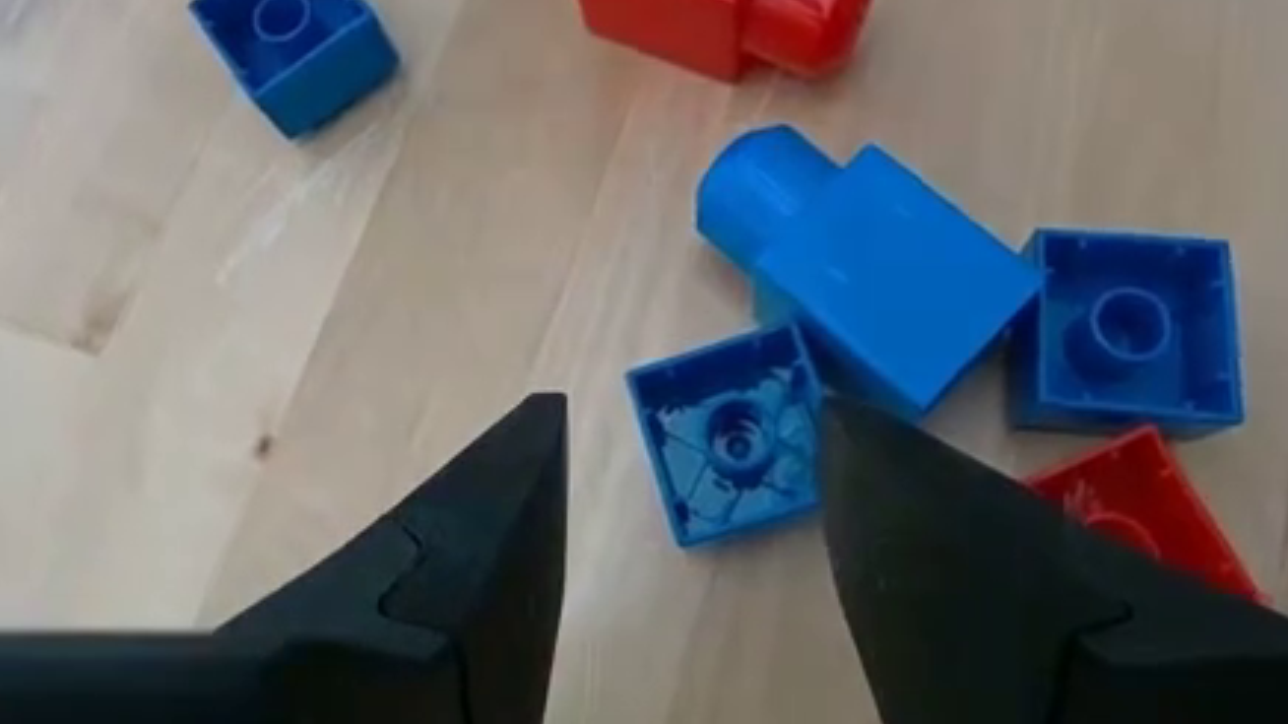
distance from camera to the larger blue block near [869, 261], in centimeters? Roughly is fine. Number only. 16
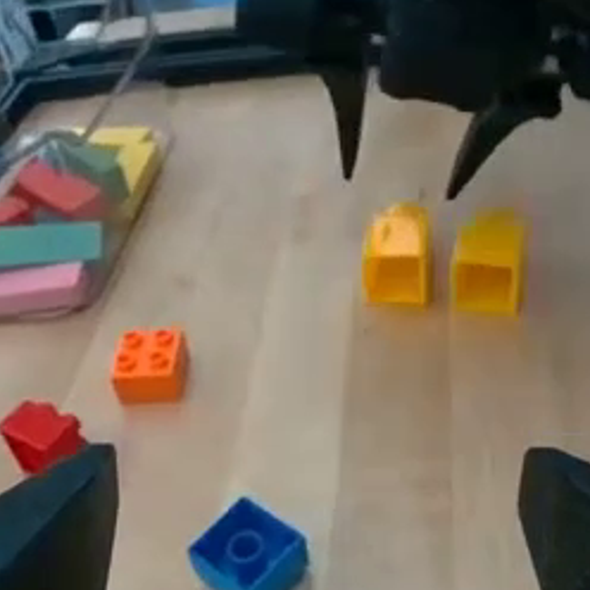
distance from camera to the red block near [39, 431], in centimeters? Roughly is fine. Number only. 33
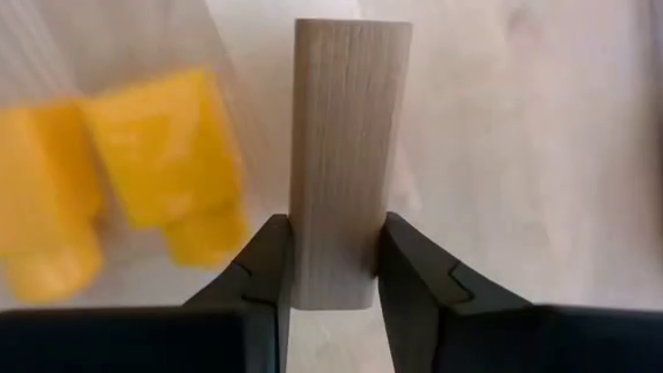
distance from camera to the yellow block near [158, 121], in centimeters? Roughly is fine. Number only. 10
